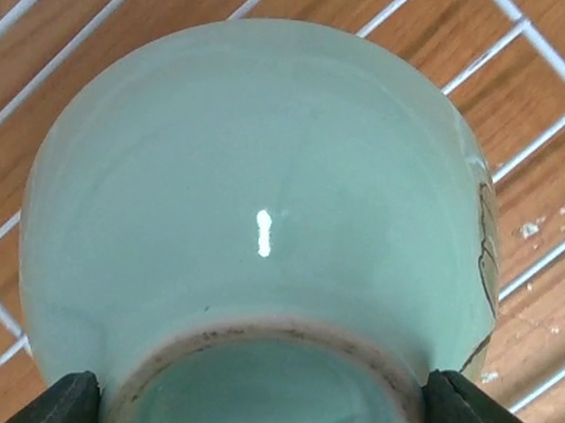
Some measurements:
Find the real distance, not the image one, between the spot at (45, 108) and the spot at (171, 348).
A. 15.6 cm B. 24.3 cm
A. 15.6 cm
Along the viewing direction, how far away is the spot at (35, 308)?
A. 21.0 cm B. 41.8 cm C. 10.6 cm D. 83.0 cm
C. 10.6 cm
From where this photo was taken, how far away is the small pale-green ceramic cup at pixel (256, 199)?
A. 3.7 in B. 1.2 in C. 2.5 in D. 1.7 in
A. 3.7 in
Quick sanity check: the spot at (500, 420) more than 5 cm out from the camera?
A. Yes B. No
A. Yes
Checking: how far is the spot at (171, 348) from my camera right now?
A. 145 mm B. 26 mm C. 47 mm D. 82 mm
D. 82 mm
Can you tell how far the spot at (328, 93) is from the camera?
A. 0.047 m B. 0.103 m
B. 0.103 m
